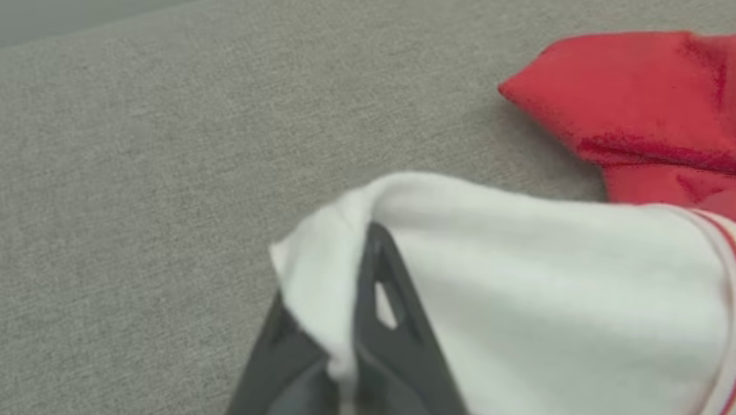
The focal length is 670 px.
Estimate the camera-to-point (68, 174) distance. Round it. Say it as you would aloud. Twenty-eight centimetres
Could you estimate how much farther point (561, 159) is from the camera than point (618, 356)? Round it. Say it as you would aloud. Seventeen centimetres
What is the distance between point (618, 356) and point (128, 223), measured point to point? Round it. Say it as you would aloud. Twenty centimetres
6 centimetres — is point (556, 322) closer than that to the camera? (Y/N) N
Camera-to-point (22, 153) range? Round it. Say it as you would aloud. Twenty-nine centimetres
